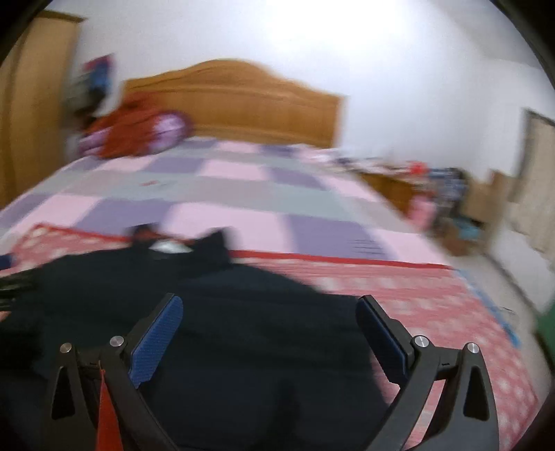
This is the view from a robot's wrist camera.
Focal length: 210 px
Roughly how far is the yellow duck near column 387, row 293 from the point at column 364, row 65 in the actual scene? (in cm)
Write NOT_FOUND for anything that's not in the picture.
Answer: NOT_FOUND
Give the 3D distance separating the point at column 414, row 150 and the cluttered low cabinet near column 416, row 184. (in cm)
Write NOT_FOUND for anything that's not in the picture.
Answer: About 44 centimetres
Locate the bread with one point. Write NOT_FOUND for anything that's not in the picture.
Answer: NOT_FOUND
